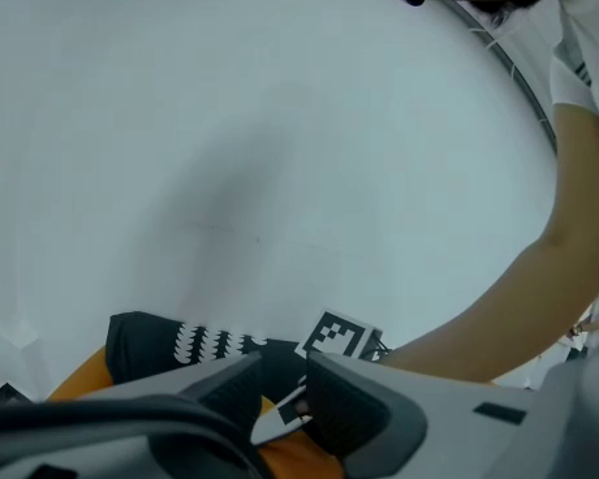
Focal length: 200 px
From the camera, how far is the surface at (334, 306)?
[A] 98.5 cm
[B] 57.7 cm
B
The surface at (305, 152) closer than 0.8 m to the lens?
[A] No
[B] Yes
B
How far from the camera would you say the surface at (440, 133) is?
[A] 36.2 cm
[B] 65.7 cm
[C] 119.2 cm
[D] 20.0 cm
B
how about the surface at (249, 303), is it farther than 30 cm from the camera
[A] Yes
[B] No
A
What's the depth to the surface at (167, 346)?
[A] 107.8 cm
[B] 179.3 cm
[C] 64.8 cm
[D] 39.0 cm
D
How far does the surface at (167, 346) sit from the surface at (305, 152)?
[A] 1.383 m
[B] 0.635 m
B
